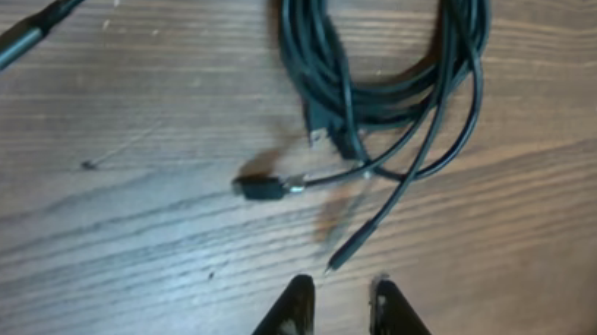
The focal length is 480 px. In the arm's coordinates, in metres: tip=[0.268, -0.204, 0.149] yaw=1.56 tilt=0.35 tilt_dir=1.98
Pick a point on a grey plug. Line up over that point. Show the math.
Grey plug: at (12, 46)
Spot straight below the gripper: (248, 107)
Offset right in the image ≈ -0.088 m
Offset up in the image ≈ 0.038 m
Image right, in the arm's axes = (cos(yaw), sin(yaw)) = (cos(1.56), sin(1.56)) = (0.011, 1.000)
Image up, in the arm's axes = (-sin(yaw), cos(yaw)) = (-1.000, 0.011)
Move = offset right · image right + offset up · image up = -0.088 · (0.011, 1.000) + 0.038 · (-1.000, 0.011) = (-0.039, -0.088) m
New position = tip + move = (0.268, -0.204) + (-0.039, -0.088) = (0.229, -0.292) m
Length of the move = √((-0.039)² + (-0.088)²) = 0.096 m
Lined up already (within 0.02 m)? 0.096 ≥ 0.02, so no
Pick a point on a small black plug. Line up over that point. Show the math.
Small black plug: at (259, 185)
Spot straight below the gripper: (248, 107)
Offset right in the image ≈ 0.002 m
Offset up in the image ≈ -0.037 m
Image right, in the arm's axes = (cos(yaw), sin(yaw)) = (cos(1.56), sin(1.56)) = (0.011, 1.000)
Image up, in the arm's axes = (-sin(yaw), cos(yaw)) = (-1.000, 0.011)
Move = offset right · image right + offset up · image up = 0.002 · (0.011, 1.000) + (-0.037) · (-1.000, 0.011) = (0.037, 0.002) m
New position = tip + move = (0.268, -0.204) + (0.037, 0.002) = (0.305, -0.202) m
Length of the move = √(0.037² + 0.002²) = 0.037 m
Lined up already (within 0.02 m)? 0.037 ≥ 0.02, so no
